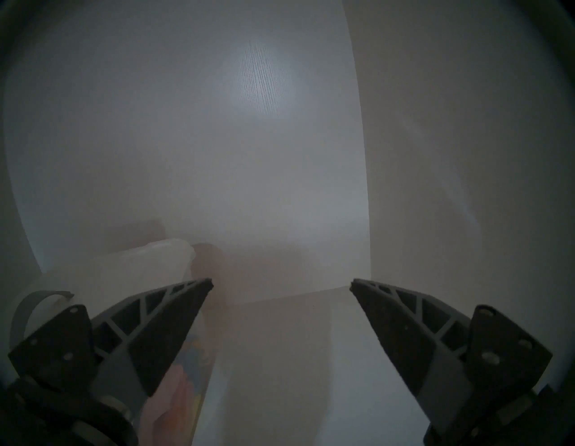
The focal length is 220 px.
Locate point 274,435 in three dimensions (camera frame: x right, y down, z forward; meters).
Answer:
(-0.014, 0.295, 0.249)

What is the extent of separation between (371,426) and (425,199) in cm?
31.7

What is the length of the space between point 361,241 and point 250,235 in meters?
0.264

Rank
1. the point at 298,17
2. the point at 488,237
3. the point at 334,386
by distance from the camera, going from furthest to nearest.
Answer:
the point at 298,17
the point at 334,386
the point at 488,237

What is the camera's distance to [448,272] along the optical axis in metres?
0.255

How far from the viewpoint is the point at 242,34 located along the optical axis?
14.68 inches

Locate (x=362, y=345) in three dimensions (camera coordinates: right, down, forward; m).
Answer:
(0.145, 0.231, 0.378)

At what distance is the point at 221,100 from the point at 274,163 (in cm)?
16.3

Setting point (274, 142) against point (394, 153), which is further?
point (274, 142)

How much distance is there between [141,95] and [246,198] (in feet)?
1.007

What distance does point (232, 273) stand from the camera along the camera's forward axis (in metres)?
0.533

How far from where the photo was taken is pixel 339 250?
0.526m

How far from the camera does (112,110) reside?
40.2cm

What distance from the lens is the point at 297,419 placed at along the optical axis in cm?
26.9

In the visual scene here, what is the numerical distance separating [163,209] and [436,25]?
1.837 ft

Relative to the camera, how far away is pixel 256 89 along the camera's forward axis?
0.409m

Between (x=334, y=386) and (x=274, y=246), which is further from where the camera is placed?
(x=274, y=246)

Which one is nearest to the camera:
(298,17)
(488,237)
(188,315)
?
(188,315)

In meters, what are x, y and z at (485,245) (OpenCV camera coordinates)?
(0.202, 0.025, 0.188)

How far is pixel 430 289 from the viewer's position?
0.989 ft

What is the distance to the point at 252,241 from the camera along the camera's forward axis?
509mm

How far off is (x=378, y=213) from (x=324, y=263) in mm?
178

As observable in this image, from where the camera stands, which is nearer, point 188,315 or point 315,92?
point 188,315
